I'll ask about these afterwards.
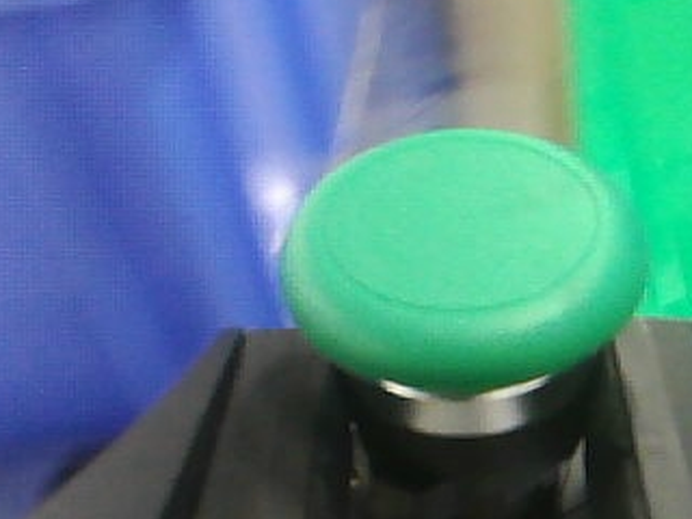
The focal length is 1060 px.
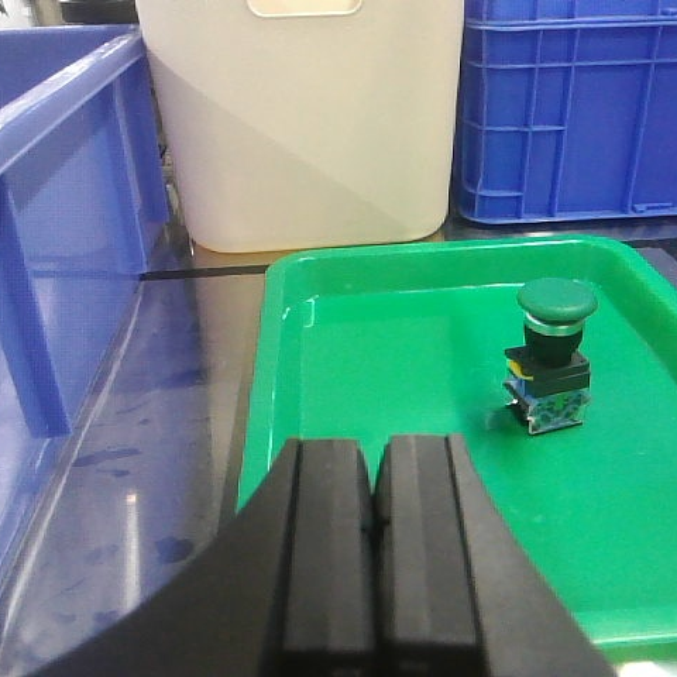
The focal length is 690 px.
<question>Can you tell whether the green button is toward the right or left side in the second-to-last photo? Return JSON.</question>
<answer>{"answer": "right"}</answer>
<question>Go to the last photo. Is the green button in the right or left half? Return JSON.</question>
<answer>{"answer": "right"}</answer>
